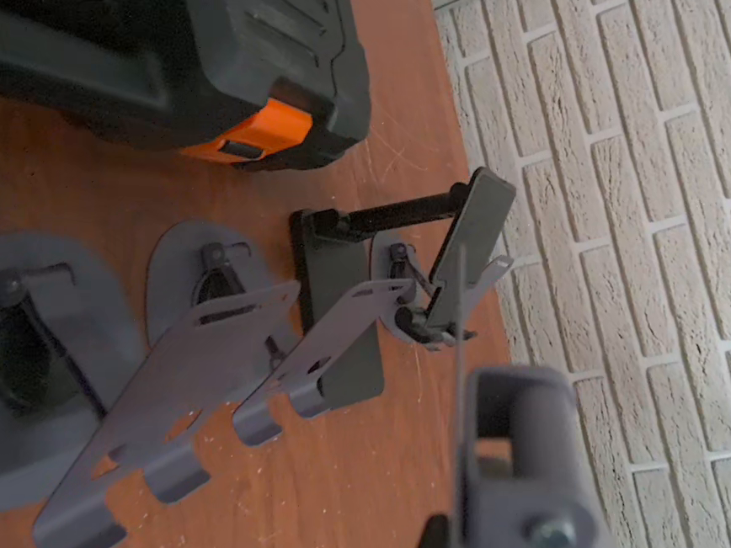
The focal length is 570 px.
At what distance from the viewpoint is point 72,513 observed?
0.197 metres

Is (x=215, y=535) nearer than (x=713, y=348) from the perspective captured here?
Yes

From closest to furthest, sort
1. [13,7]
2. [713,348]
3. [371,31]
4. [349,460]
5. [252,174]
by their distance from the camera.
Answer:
[13,7] < [252,174] < [349,460] < [371,31] < [713,348]

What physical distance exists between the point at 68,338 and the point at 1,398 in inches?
1.01

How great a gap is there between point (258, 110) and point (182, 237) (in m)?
0.076

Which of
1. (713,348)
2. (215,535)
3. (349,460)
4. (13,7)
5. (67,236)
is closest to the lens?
(13,7)

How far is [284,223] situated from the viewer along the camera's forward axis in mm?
357

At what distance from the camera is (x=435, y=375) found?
0.486 metres

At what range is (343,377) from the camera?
0.368 metres

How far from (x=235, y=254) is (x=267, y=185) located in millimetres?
55

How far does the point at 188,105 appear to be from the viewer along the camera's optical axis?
0.229 m

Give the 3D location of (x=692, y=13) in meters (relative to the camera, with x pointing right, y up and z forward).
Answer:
(0.387, 0.290, 0.586)

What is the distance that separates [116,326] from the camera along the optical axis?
25.5 centimetres

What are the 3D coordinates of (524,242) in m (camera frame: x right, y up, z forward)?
(0.206, 0.037, 0.706)

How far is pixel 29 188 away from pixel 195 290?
7.8 cm

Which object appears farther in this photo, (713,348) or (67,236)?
(713,348)

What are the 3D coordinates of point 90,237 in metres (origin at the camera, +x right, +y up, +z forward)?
(-0.105, 0.016, 0.253)

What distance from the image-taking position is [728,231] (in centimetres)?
58.2

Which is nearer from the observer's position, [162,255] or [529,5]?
[162,255]

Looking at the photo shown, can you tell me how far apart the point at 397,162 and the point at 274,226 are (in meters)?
0.198

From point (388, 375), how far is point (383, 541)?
0.099 meters

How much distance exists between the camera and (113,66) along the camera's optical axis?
8.41 inches

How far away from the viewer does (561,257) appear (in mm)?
683
